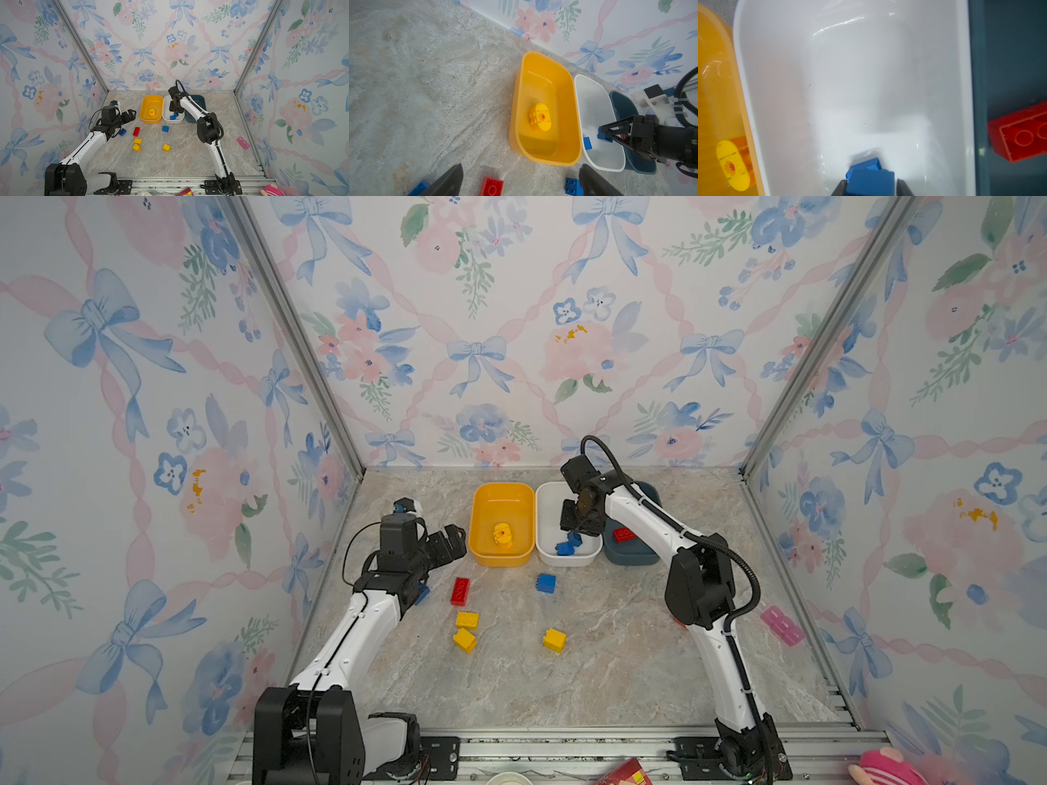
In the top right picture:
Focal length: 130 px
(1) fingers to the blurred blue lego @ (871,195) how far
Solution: 19 mm.
